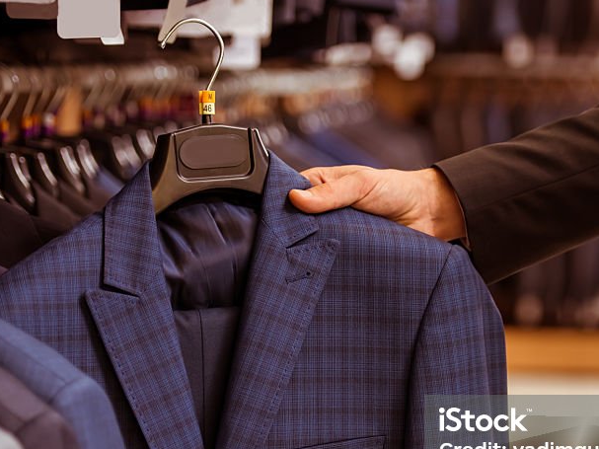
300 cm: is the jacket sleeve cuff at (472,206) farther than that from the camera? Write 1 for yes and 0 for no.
0
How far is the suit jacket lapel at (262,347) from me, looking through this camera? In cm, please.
I'd say 136.9 cm.
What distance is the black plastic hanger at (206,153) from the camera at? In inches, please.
Approximately 55.5 in.
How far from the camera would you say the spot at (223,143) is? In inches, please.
That's 55.6 in.
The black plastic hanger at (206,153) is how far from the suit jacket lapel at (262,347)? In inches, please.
About 7.0 in.
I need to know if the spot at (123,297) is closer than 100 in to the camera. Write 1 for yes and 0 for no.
1
